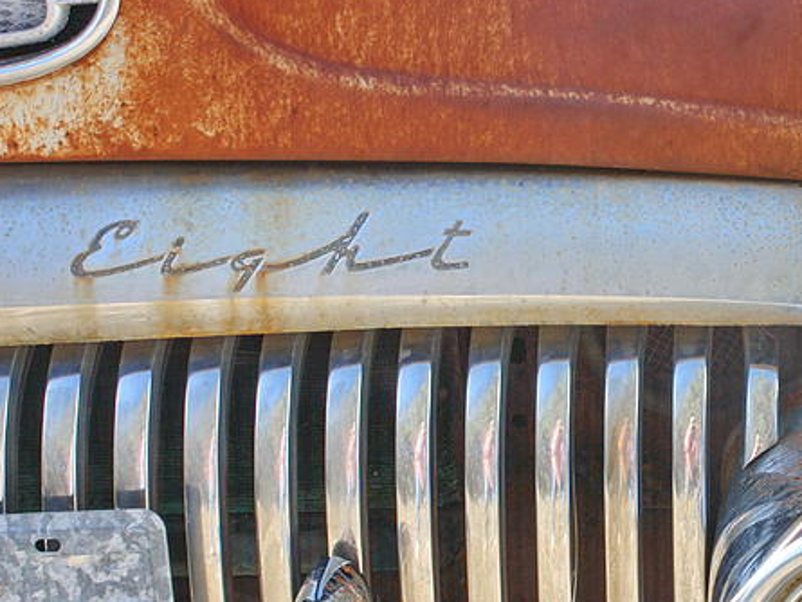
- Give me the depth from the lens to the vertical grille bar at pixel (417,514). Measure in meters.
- Looks like 1.298 m.
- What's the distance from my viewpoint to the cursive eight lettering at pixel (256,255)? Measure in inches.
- Looks like 49.3 in.
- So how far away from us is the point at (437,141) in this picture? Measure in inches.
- Approximately 49.8 in.
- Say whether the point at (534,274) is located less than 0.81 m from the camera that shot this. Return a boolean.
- false
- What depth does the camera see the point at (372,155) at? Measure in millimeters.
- The camera is 1266 mm from the point at (372,155).
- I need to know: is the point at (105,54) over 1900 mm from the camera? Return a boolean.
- false
